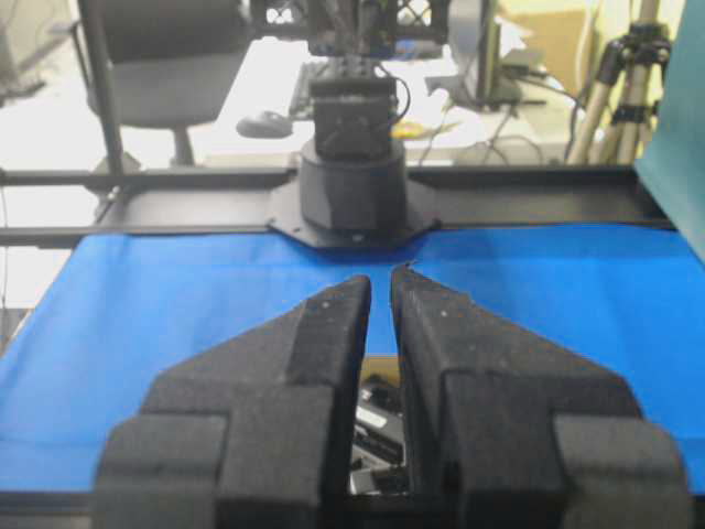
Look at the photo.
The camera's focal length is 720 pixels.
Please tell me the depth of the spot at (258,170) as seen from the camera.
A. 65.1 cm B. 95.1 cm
B. 95.1 cm
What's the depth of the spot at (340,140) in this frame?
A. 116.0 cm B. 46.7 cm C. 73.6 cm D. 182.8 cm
C. 73.6 cm
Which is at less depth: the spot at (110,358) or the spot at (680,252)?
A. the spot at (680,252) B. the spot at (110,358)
B. the spot at (110,358)
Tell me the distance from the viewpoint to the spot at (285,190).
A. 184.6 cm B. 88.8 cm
B. 88.8 cm
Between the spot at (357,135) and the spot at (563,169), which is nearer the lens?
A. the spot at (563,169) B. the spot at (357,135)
B. the spot at (357,135)
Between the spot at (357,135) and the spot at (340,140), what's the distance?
1.8 cm
